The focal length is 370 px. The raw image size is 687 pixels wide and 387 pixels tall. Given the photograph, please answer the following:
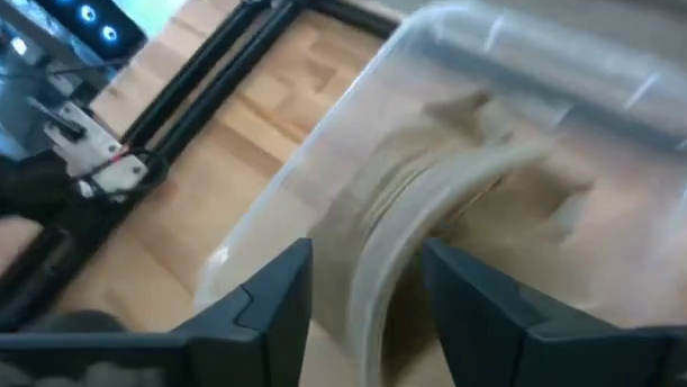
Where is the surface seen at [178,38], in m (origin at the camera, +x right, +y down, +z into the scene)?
(-0.221, -0.207, 0.488)

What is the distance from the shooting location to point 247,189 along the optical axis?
0.391 metres

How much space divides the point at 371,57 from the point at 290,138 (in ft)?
0.426

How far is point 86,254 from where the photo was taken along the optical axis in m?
0.400

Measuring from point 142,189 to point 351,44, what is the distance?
291 mm

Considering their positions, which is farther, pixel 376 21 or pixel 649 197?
pixel 376 21

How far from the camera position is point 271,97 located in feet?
1.402

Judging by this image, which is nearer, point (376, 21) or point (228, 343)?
point (228, 343)

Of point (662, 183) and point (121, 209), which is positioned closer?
point (662, 183)

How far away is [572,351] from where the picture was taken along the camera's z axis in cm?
5.0

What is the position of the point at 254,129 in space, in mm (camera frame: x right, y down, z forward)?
(-101, -72, 416)

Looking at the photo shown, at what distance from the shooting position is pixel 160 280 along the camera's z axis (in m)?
0.376

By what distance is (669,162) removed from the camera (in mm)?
298

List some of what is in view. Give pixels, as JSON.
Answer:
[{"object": "tan hat", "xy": [476, 208]}]

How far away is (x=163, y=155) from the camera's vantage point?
1.379 feet

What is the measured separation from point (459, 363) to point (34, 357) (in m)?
0.078

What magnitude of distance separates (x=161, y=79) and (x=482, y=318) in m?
0.503

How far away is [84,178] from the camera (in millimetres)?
393
